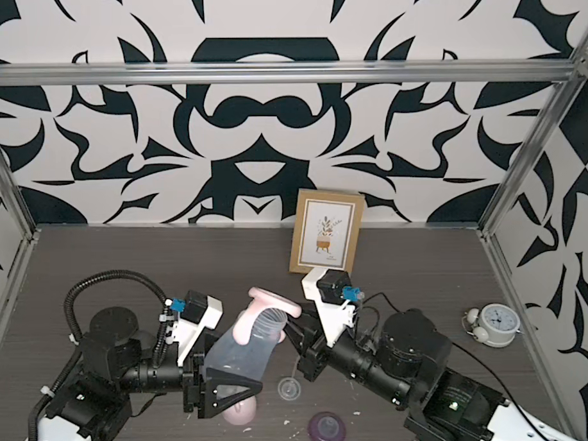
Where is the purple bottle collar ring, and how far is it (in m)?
(326, 428), 0.876 m
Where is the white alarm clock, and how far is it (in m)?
(496, 324), 1.001 m
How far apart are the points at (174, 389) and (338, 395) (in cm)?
42.4
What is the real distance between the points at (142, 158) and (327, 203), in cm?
43.4
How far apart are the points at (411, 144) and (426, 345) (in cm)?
73.5
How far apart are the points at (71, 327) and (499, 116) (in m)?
0.980
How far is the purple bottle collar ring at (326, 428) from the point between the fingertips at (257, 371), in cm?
29.3
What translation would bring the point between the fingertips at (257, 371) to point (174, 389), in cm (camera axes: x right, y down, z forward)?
-10.8, 1.8, -3.0
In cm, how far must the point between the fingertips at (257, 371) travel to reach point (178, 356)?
11.4
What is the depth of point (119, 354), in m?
0.576
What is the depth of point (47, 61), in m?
0.944
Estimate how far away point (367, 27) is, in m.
0.897
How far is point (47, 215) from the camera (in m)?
1.242
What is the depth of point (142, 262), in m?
1.194
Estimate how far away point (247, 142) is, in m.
1.094
